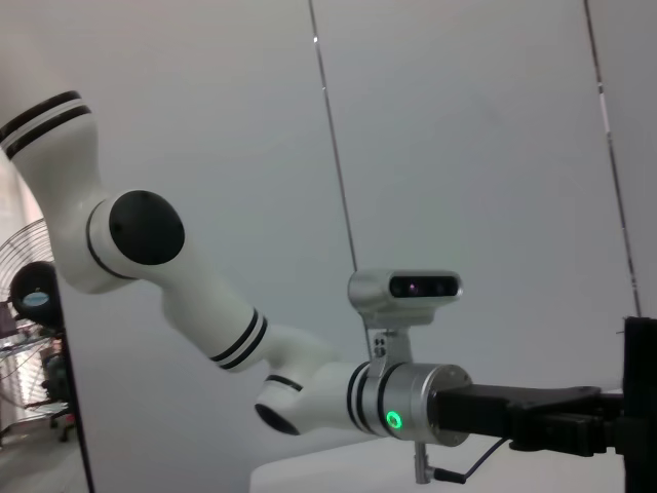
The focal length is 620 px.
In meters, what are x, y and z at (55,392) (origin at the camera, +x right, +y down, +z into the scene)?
(-1.353, 0.702, 3.040)

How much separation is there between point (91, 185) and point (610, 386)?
28.16 inches

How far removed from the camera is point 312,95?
81.7cm

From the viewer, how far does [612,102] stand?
83.1 centimetres

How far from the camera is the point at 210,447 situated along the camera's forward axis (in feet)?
2.751

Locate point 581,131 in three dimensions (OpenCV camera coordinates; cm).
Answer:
(32.8, -15.5, 83.6)

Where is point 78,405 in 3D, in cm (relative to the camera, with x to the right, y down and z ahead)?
(-33.8, 20.7, 82.5)

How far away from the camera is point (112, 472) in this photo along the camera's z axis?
2.730 ft

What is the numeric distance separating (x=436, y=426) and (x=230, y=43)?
568 millimetres

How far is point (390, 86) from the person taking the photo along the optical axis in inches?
32.38

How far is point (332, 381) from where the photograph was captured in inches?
20.74

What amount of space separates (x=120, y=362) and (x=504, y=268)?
1.731ft

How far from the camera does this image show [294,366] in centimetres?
55.1

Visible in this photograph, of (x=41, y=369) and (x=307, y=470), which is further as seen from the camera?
(x=41, y=369)

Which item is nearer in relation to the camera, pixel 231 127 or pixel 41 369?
pixel 231 127

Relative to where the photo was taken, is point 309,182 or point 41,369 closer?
point 309,182

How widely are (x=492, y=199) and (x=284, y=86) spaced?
314mm

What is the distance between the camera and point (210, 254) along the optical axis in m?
0.822

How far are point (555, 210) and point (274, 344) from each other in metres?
0.480

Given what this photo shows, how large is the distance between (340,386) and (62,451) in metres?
2.693

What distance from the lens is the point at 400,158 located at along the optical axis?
32.60 inches
